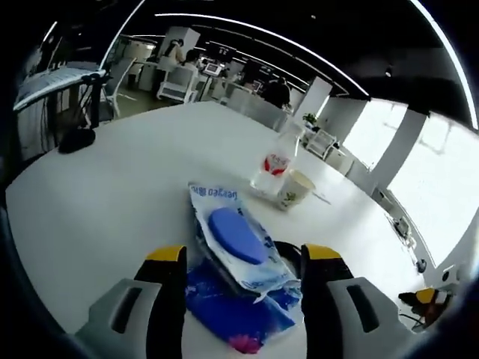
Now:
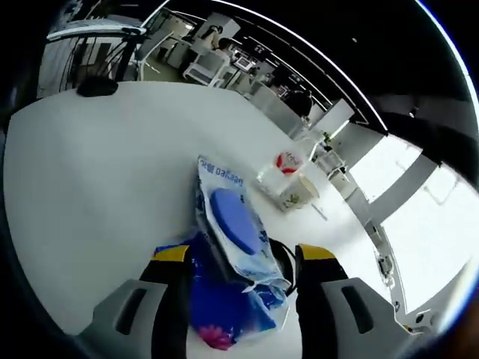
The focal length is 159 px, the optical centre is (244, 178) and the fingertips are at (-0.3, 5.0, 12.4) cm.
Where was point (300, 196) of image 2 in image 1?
[296, 192]
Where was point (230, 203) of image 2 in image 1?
[228, 220]
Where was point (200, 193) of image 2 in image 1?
[197, 222]
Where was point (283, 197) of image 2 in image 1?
[280, 196]
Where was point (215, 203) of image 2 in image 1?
[213, 225]
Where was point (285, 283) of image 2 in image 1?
[297, 282]
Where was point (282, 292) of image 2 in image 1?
[297, 291]
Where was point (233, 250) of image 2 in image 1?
[239, 266]
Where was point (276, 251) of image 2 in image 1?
[285, 251]
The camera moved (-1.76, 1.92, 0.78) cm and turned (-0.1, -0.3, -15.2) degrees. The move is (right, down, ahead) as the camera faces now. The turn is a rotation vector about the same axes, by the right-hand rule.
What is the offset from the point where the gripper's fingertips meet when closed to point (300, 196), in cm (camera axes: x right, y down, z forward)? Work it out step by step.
Match in image 1: (296, 192)
Lens distortion: small
Corrected for the turn = (296, 192) rotated by (0.1, 0.3, 15.2) degrees = (291, 205)
Shift in x = 291 - 300 = -9 px, too small to triangulate
Depth by eye ~ 31.2 cm
Right of the camera ~ 11.6 cm
Down from the camera ~ 3.8 cm
From the fingertips = (right, down, depth) - fingertips = (11.6, 3.8, 31.2) - (-0.3, 5.0, 12.4) = (11.9, -1.2, 18.8) cm
Between the fingers? no
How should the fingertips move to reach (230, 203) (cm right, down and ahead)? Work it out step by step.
Match in image 1: (228, 220)
Lens distortion: small
Corrected for the turn = (228, 220) rotated by (0.1, 0.3, 15.2) degrees = (218, 214)
Shift in x = 218 - 230 = -12 px
Pixels from centre = 218 - 244 = -26 px
Depth = (focal length * move right - pixels from centre * move ahead) / shift = (159 * (-1.76) - (-26) * 0.78) / (-12) = (-279.84 - (-20.28)) / (-12) = -259.56 / (-12) = 21.6 cm
Right of the camera = (x - centre x) * depth / focal length = (230 - 244) * 21.6 / 159 = -1.9 cm
Down from the camera = (y - centre y) * depth / focal length = (203 - 178) * 21.6 / 159 = 3.4 cm
From the fingertips = (right, down, depth) - fingertips = (-1.9, 3.4, 21.6) - (-0.3, 5.0, 12.4) = (-1.6, -1.6, 9.2) cm
Between the fingers? no
